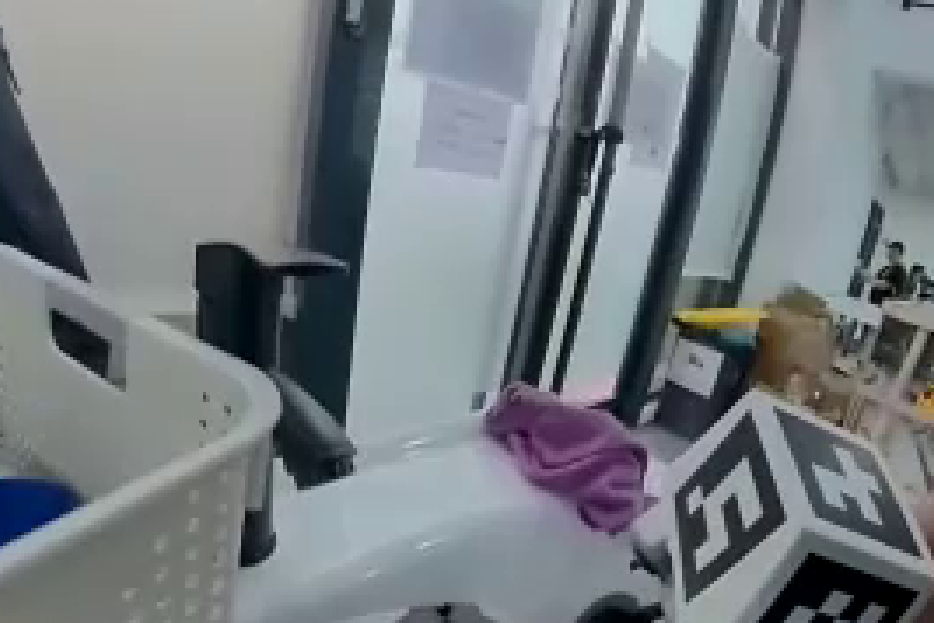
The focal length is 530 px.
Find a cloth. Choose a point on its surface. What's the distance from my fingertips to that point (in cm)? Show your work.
Where the fingertips would meet: at (469, 594), depth ~ 11.0 cm
Cloth: at (575, 453), depth ~ 39.2 cm
Ahead = object depth - fingertip depth = 39.2 - 11.0 = 28.2 cm
Right of the fingertips ~ 10.1 cm
Down from the fingertips ~ 2.5 cm
Total distance = sqrt(ahead**2 + right**2 + down**2) = sqrt(28.2**2 + 10.1**2 + 2.5**2) = 30.1 cm
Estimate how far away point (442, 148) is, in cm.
126.6
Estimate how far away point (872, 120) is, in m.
2.948
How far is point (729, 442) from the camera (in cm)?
17.3
